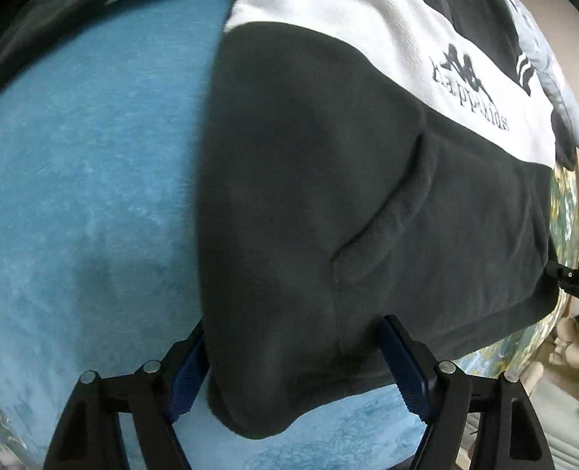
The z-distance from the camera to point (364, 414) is 13.5 cm.
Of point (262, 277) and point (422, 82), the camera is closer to point (262, 277).
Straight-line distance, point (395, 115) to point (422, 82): 4.7 cm.
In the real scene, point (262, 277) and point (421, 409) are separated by 7.9 cm, point to point.
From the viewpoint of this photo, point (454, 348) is 14.7 cm away.
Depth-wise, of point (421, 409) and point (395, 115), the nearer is point (421, 409).
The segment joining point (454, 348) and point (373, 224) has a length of 13.6 cm.
